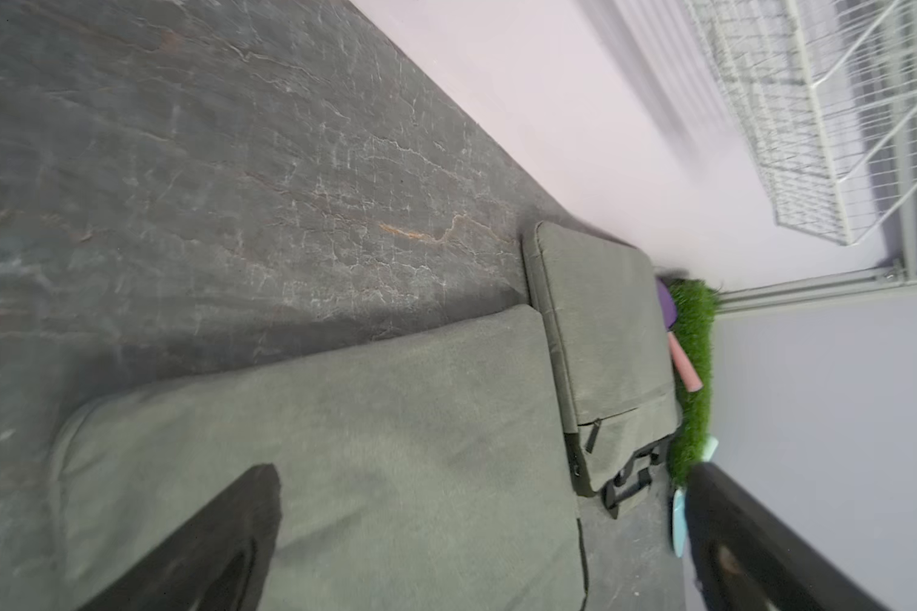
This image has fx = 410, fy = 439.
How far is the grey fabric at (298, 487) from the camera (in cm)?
30.6
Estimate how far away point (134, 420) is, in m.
0.189
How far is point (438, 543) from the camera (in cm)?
30.0
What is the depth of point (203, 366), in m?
0.247
